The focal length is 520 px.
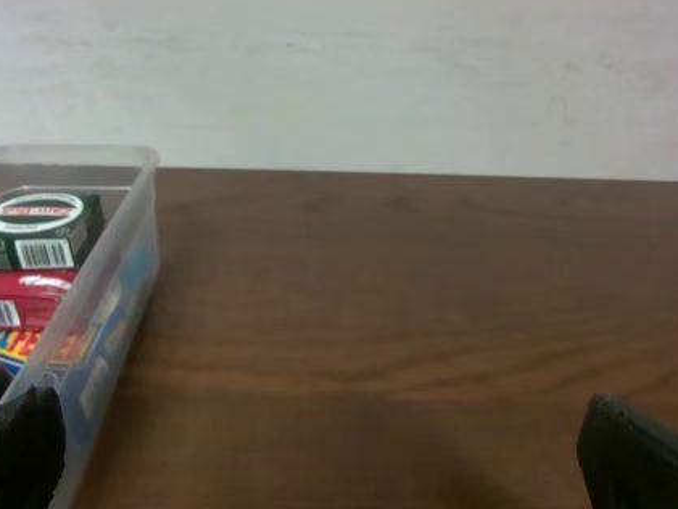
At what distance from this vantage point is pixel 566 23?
1.738 ft

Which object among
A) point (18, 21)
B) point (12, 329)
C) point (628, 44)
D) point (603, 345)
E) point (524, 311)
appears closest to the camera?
point (12, 329)

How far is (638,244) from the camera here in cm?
51.3

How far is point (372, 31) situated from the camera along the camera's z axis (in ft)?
1.72

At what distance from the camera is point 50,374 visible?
221 mm

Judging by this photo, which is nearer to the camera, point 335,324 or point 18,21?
point 335,324

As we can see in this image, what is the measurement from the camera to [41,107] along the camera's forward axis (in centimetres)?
56.0

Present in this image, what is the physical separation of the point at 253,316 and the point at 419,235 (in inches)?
7.54

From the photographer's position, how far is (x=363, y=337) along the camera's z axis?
1.234ft

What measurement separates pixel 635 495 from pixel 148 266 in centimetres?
36.7

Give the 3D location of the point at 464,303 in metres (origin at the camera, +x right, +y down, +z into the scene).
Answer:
(0.099, 0.039, 0.416)

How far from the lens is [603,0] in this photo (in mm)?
520

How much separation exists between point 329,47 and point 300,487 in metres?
0.42

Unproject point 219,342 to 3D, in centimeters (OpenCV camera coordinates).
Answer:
(-8.3, 6.1, 36.3)

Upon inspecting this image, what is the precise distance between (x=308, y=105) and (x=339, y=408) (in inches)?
14.08

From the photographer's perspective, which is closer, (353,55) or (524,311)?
(524,311)

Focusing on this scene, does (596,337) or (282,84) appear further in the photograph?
(282,84)

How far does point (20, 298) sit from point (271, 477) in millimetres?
176

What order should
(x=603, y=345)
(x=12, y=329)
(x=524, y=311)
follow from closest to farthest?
(x=12, y=329) → (x=603, y=345) → (x=524, y=311)

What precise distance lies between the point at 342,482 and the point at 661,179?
1.860 ft

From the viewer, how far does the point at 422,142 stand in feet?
1.96

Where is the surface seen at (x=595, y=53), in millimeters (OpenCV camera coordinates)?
(268, -210, 549)

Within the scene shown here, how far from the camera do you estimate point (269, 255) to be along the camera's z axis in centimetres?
46.1
